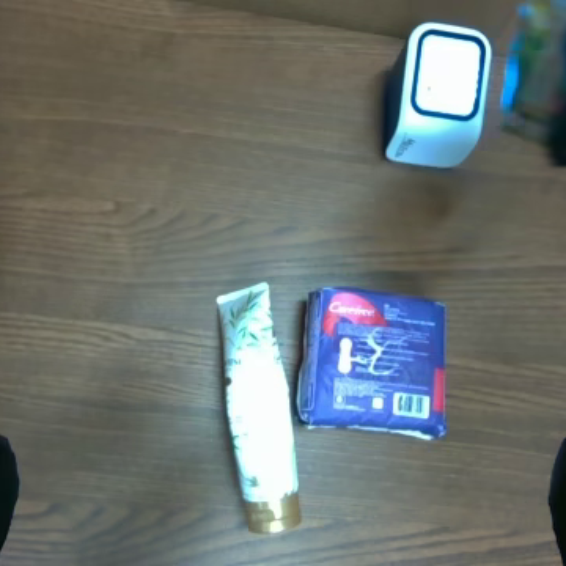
Lining my fingers up with the tissue pack takes a sideways move of 0.09 m right.
Projected onto the approach axis, the distance from the fingertips to the tissue pack comes to 0.31 m.
Measured at the fingertips, my distance to the tube at pixel (258,401) is 0.35 m.
